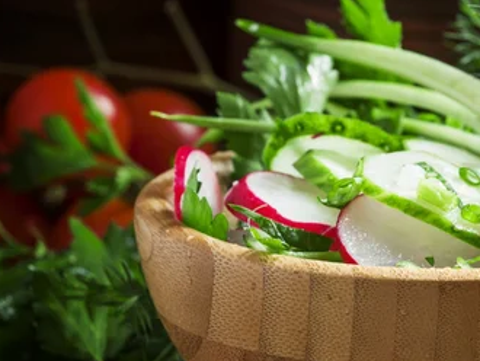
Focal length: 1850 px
Euclidean the wooden bowl at [432, 331]–the radish slice at [396, 237] ... 33 millimeters
3D dist the spot at pixel [432, 357] to the red tomato at [63, 104] ... 319 millimeters
est. distance the spot at pixel [195, 168] to the spot at pixel [269, 326] ... 65 millimeters
the wooden bowl depth (from camera) ... 412 millimeters
